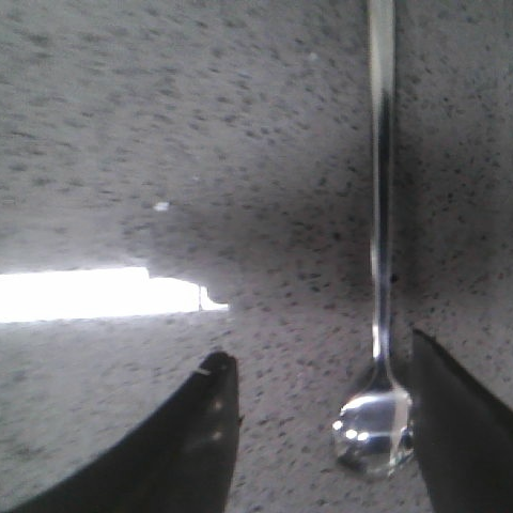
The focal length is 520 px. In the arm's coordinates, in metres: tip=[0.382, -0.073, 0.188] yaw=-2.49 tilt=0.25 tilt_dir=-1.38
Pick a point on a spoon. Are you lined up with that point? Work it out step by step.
Spoon: pixel (371, 428)
Where the gripper would land: (304, 302)
Gap right in the picture: about 0.025 m
Gap up in the picture: about -0.052 m
Picture right, in the arm's axes = (cos(yaw), sin(yaw)) = (cos(-2.49), sin(-2.49)) = (-0.795, -0.606)
Picture up, in the arm's axes = (-sin(yaw), cos(yaw)) = (0.606, -0.795)
Move = gap right * picture right + gap up * picture up = 0.025 * (-0.795, -0.606) + (-0.052) * (0.606, -0.795) = (-0.051, 0.026) m
Target = tip + move = (0.382, -0.073) + (-0.051, 0.026) = (0.331, -0.047) m
Length of the move = sqrt((-0.051)^2 + 0.026^2) = 0.057 m
Lined up (within 0.02 m)? 0.057 >= 0.02, so no
